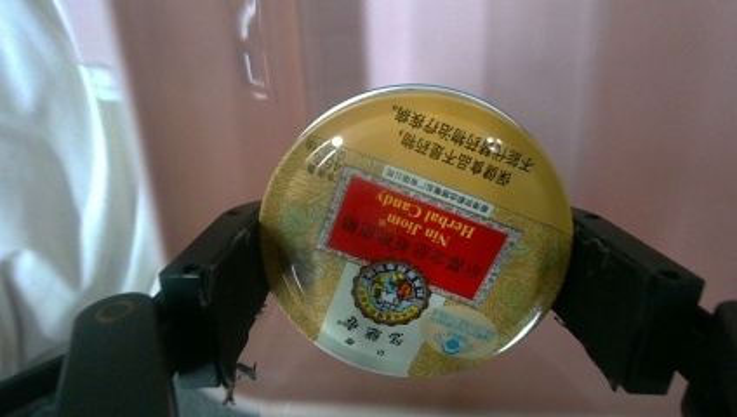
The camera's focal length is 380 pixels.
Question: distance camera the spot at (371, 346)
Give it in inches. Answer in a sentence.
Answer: Along the camera's viewing axis, the spot at (371, 346) is 3.5 inches out.

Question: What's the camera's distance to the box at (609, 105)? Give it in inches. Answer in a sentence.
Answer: The depth of the box at (609, 105) is 7.2 inches.

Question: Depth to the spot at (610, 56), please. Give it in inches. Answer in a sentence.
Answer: Relative to the camera, the spot at (610, 56) sits at a depth of 7.0 inches.

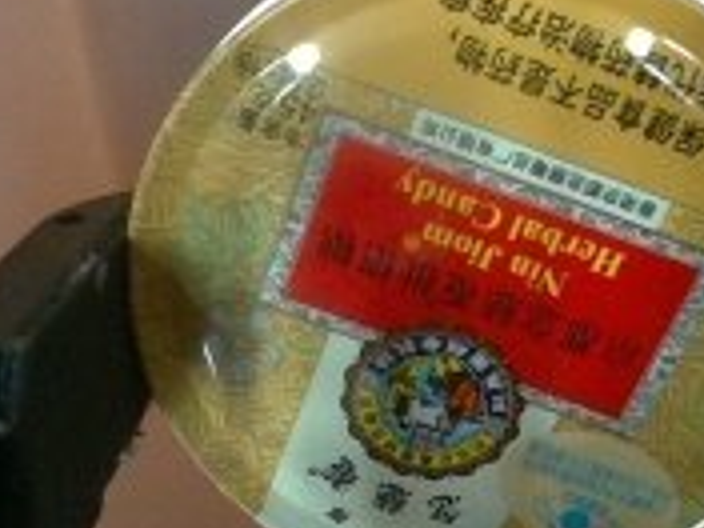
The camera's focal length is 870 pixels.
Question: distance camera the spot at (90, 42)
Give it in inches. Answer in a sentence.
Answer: Along the camera's viewing axis, the spot at (90, 42) is 4.8 inches out.

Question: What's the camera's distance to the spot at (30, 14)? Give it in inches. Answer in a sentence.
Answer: The depth of the spot at (30, 14) is 4.8 inches.

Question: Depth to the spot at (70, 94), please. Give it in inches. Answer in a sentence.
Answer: Relative to the camera, the spot at (70, 94) sits at a depth of 5.0 inches.

